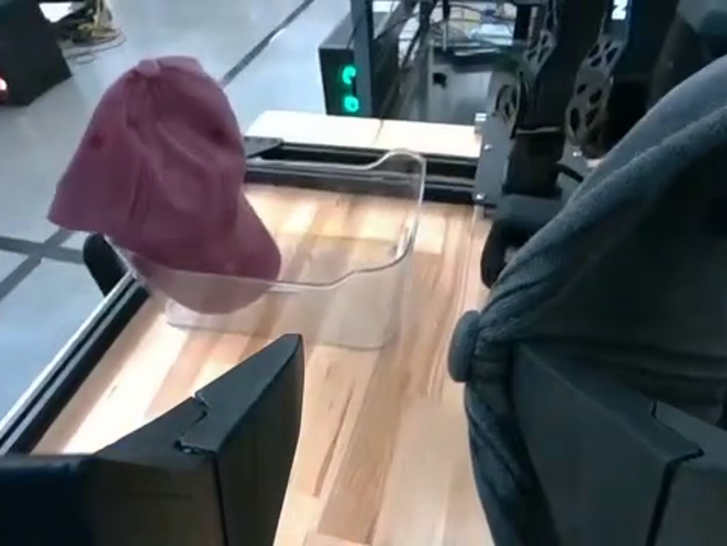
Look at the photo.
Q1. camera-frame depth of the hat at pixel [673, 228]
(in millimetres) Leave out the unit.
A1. 103

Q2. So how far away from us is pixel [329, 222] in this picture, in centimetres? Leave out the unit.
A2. 57.7

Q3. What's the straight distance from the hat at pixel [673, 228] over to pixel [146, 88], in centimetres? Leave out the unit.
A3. 37.8

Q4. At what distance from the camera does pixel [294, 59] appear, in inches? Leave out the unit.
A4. 125.7

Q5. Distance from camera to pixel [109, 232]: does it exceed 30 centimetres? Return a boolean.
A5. True

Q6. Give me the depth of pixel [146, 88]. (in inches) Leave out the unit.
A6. 14.7

